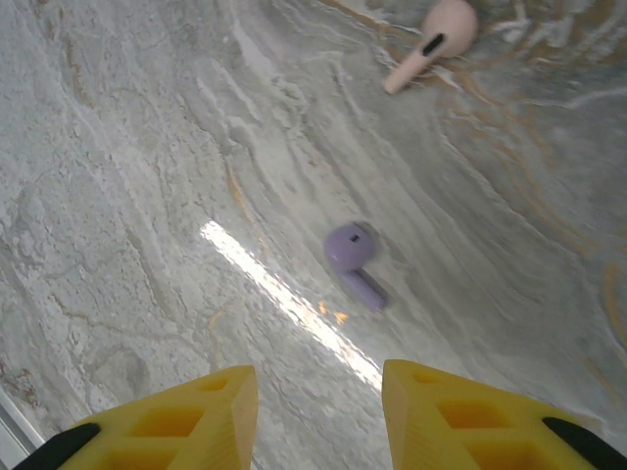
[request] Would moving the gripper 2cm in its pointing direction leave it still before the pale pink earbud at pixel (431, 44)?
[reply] Yes.
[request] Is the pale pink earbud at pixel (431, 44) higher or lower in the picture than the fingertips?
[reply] Higher.
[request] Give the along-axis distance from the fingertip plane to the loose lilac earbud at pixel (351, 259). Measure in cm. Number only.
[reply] 4.7
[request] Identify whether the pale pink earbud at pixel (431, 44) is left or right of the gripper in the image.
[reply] right
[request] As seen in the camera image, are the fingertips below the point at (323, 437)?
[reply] No.
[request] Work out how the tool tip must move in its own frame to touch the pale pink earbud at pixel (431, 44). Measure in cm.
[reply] right: 3.4, up: 7.5 and forward: 5.6
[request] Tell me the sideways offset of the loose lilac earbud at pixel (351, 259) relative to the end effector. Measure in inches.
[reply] right: 0.5
